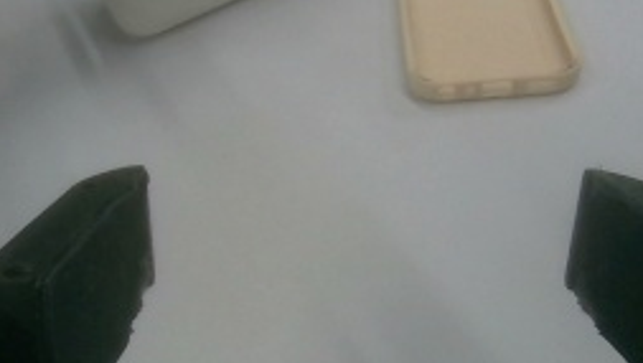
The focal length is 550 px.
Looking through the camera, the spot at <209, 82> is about 0.305 metres away.
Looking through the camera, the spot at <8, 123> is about 0.310 metres away.
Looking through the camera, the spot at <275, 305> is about 0.214 metres away.
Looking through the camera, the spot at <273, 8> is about 0.340 metres away.
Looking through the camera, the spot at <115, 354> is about 0.081 metres away.
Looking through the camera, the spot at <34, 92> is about 0.325 metres away.
